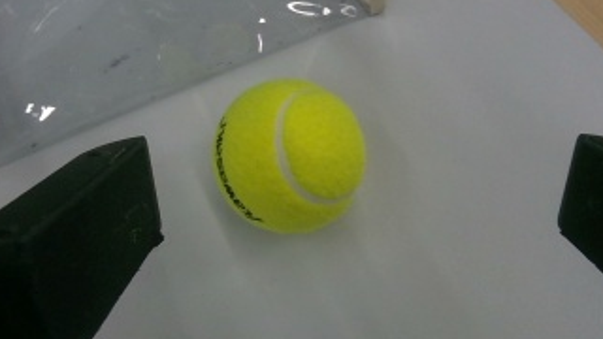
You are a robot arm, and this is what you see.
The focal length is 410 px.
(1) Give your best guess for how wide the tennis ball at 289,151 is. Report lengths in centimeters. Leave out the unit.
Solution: 6.0
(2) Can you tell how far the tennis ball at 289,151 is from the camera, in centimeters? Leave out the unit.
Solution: 15.2
